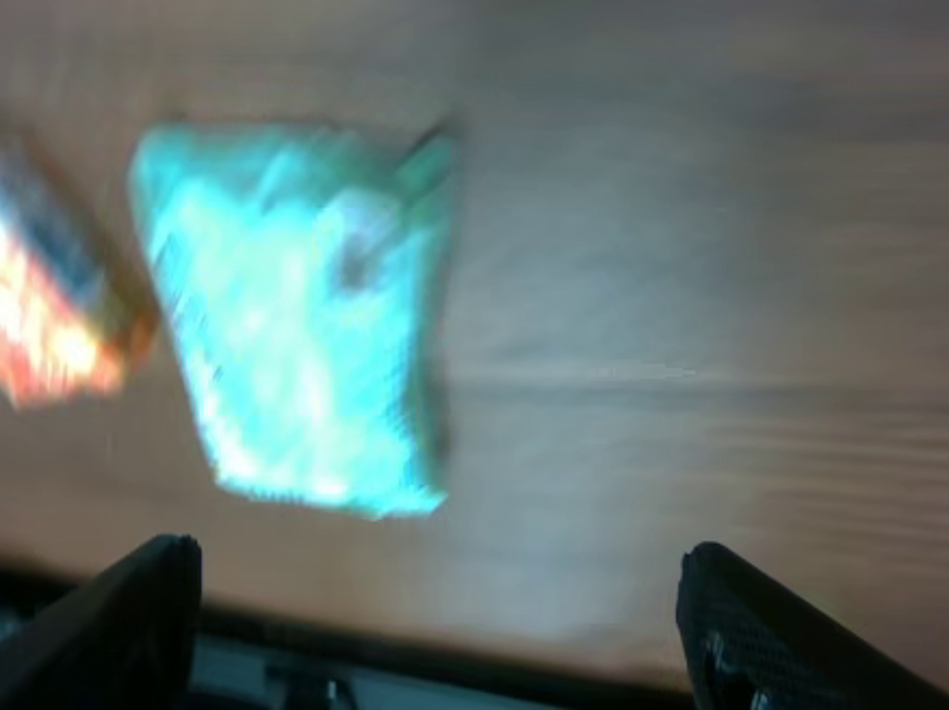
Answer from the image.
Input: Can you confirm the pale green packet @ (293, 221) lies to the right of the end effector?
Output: Nope
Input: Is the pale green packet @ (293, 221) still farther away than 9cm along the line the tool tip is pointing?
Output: Yep
